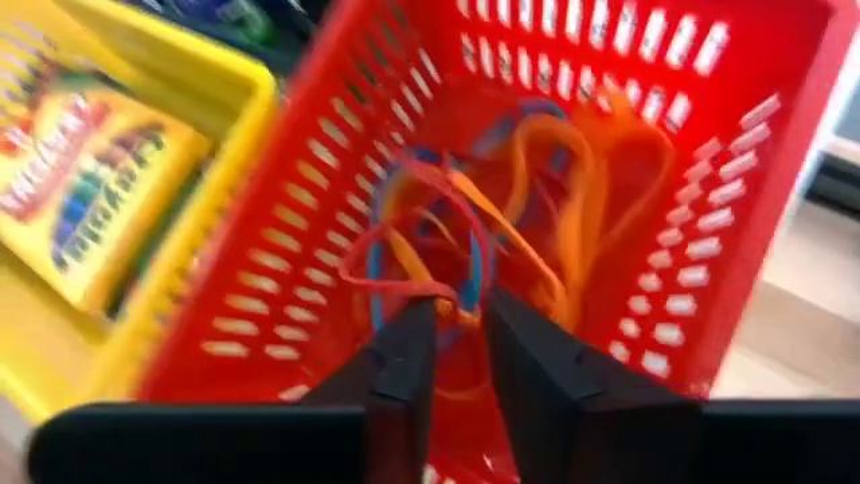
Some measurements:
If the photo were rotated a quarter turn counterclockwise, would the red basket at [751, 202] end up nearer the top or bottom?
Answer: top
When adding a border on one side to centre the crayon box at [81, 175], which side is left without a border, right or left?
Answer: right
